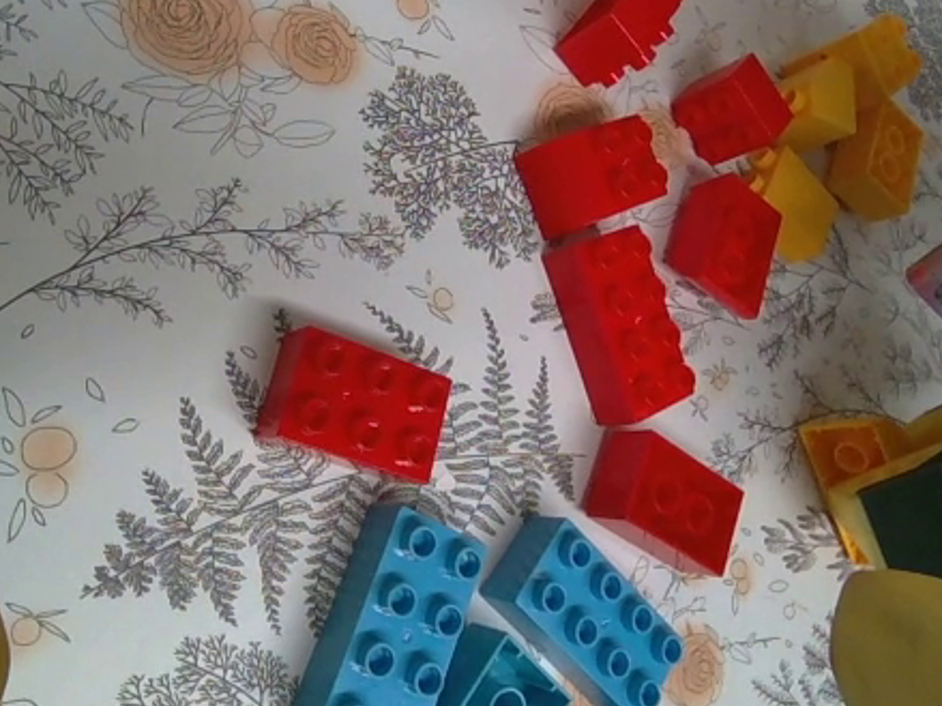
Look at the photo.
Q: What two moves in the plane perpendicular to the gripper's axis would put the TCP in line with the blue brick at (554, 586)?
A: right: 4.3 centimeters and down: 11.1 centimeters
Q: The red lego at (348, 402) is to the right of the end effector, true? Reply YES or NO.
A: NO
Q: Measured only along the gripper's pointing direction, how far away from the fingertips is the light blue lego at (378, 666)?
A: 8.7 centimeters
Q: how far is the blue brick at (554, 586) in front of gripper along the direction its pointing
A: 11.8 centimeters
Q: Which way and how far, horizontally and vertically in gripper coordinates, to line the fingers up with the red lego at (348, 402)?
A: left: 1.7 centimeters and down: 5.1 centimeters
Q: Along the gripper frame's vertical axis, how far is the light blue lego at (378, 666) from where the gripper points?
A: down: 10.8 centimeters
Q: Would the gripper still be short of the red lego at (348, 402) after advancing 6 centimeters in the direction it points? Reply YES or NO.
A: YES
